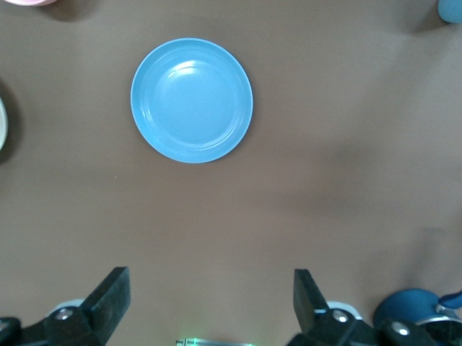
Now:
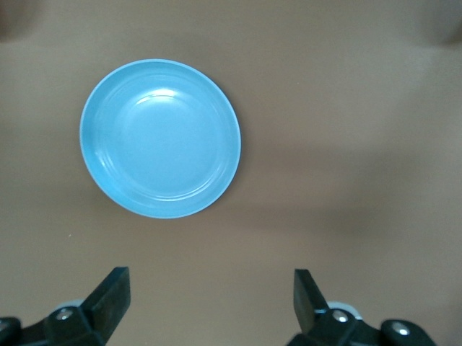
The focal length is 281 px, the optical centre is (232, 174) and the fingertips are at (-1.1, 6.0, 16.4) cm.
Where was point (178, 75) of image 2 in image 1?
[207, 51]
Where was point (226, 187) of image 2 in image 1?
[239, 141]
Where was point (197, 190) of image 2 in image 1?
[217, 142]
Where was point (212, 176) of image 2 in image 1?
[229, 131]
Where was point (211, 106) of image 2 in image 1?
[231, 76]
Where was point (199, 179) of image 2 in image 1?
[219, 133]
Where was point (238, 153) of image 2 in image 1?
[250, 114]
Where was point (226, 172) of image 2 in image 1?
[240, 128]
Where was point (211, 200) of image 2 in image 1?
[228, 149]
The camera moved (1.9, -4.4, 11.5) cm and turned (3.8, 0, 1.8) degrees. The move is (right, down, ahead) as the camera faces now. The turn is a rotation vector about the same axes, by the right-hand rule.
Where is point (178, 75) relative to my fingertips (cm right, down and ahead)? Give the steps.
Same point in image 1: (207, 51)
Lens distortion: small
Corrected for the turn = (207, 51) rotated by (-3.8, 0, -1.8) degrees = (204, 73)
Shift in x = 204 − 178 = 26 px
Pixels from centre = 204 − 232 = -28 px
Depth = (focal length × move right − pixels from centre × move ahead) ÷ shift = (281 × 1.9 − (-28) × 11.5) ÷ 26 = (533.9 − (-322)) ÷ 26 = 855.9 ÷ 26 = 32.9 cm
Right of the camera = (x − centre x) × depth ÷ focal length = (178 − 232) × 32.9 ÷ 281 = -6.3 cm
Down from the camera = (y − centre y) × depth ÷ focal length = (75 − 174) × 32.9 ÷ 281 = -11.6 cm
Offset = (right, down, depth) − fingertips = (-6.3, -11.6, 32.9) − (-1.1, 6.0, 16.4) = (-5.2, -17.6, 16.5) cm
Between the fingers? no
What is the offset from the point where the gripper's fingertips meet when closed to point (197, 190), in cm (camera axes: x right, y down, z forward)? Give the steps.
Same point in image 1: (217, 142)
Lens distortion: small
Corrected for the turn = (217, 142) rotated by (-3.8, 0, -1.8) degrees = (216, 161)
Shift in y = 161 − 190 = -29 px
Pixels from centre = 161 − 174 = -13 px
Depth = (focal length × move down − pixels from centre × move ahead) ÷ shift = (281 × (-4.4) − (-13) × 11.5) ÷ (-29) = (-1236.4 − (-149.5)) ÷ (-29) = -1086.9 ÷ (-29) = 37.5 cm
Right of the camera = (x − centre x) × depth ÷ focal length = (197 − 232) × 37.5 ÷ 281 = -4.7 cm
Down from the camera = (y − centre y) × depth ÷ focal length = (190 − 174) × 37.5 ÷ 281 = 2.1 cm
Offset = (right, down, depth) − fingertips = (-4.7, 2.1, 37.5) − (-1.1, 6.0, 16.4) = (-3.6, -3.9, 21.1) cm
Between the fingers? no
